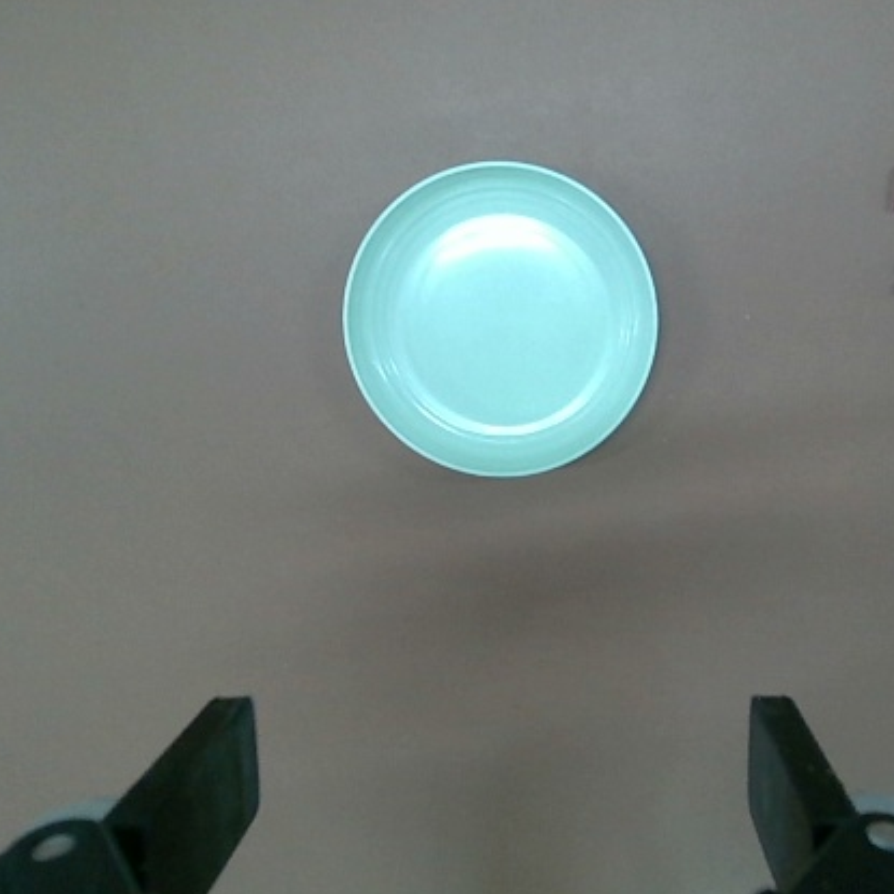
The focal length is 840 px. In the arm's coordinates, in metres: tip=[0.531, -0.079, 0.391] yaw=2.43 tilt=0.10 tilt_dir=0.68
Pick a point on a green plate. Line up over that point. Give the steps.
Green plate: at (500, 319)
Where the gripper would land: (553, 382)
Error right in the picture ≈ -0.033 m
Error up in the picture ≈ 0.041 m
Picture right, in the arm's axes = (cos(yaw), sin(yaw)) = (cos(2.43), sin(2.43)) = (-0.757, 0.653)
Picture up, in the arm's axes = (-sin(yaw), cos(yaw)) = (-0.653, -0.757)
Move = error right · picture right + error up · picture up = -0.033 · (-0.757, 0.653) + 0.041 · (-0.653, -0.757) = (-0.002, -0.053) m
Target = tip + move = (0.531, -0.079) + (-0.002, -0.053) = (0.529, -0.132) m
Distance to move = √((-0.002)² + (-0.053)²) = 0.053 m
Already lined up (within 0.02 m)? 0.053 ≥ 0.02, so no
